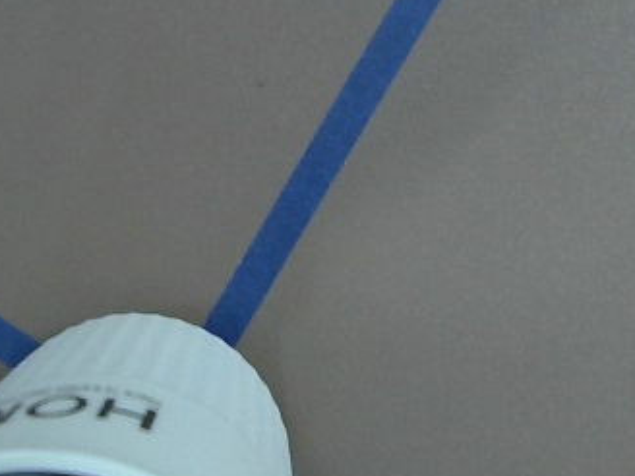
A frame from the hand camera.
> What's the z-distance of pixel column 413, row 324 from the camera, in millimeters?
~234 mm
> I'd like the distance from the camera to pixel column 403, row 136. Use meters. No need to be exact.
~0.23 m
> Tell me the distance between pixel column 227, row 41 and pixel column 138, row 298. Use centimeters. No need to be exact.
~7 cm
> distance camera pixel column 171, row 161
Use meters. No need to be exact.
~0.23 m
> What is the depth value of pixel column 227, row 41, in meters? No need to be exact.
~0.22 m
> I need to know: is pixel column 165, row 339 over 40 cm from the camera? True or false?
False
